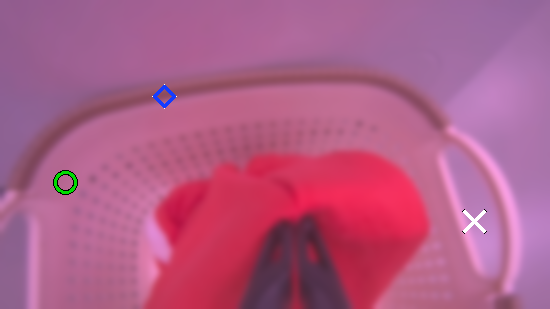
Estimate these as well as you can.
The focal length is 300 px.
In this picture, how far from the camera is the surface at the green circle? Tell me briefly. The depth is 20.5 centimetres.
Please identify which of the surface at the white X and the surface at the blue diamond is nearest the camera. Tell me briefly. It looks like the surface at the blue diamond is nearer.
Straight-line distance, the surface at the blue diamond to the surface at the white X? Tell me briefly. That's roughly 38.7 centimetres.
